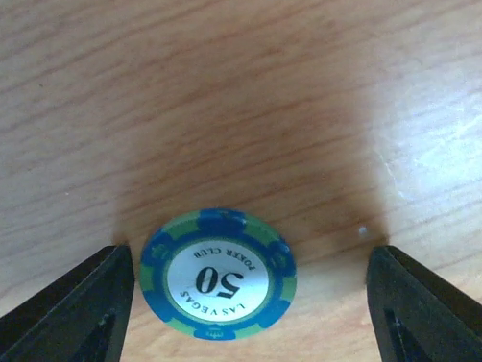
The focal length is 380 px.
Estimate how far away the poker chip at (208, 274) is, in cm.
9.5
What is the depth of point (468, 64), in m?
0.078
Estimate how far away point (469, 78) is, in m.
0.079
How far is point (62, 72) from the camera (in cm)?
8.0
